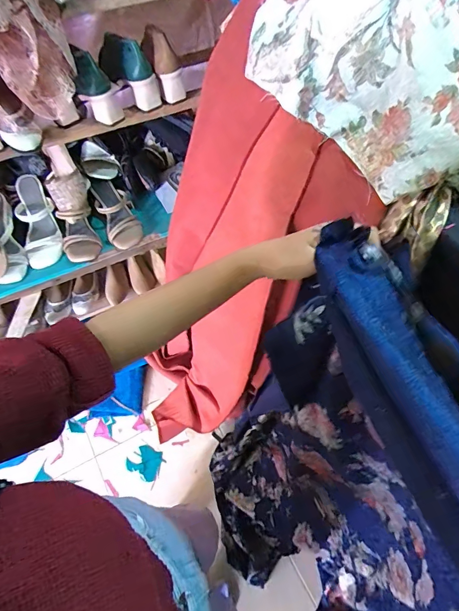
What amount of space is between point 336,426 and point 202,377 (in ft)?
2.66

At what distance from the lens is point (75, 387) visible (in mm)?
344

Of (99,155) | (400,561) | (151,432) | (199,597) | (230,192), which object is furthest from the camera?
(151,432)

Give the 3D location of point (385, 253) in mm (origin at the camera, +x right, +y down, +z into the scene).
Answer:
(143, -48, 357)

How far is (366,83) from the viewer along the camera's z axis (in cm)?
58.1

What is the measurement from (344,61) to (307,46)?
61 millimetres

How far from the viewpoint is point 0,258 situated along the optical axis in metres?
0.88

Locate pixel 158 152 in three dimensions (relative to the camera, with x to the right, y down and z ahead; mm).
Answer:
(-187, -402, 1023)

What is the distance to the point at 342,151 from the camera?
65.1cm

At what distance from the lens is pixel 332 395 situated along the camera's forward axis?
0.48m

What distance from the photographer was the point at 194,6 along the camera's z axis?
1024 millimetres

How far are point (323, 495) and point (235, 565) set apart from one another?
444 millimetres

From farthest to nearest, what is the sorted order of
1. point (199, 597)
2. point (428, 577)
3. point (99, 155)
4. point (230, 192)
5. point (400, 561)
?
point (99, 155), point (230, 192), point (400, 561), point (428, 577), point (199, 597)

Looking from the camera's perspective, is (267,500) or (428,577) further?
(267,500)

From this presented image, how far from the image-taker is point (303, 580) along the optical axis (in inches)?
40.85

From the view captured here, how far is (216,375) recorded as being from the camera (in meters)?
1.28

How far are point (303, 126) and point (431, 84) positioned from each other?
7.24 inches

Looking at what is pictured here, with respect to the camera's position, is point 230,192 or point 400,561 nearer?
point 400,561

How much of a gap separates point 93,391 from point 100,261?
0.62 metres

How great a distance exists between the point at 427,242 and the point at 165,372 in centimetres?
94.7

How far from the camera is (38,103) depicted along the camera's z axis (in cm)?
72.4

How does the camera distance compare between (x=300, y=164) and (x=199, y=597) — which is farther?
(x=300, y=164)

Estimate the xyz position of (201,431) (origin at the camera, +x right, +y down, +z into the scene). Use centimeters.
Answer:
(-9.2, 41.1, 126.5)
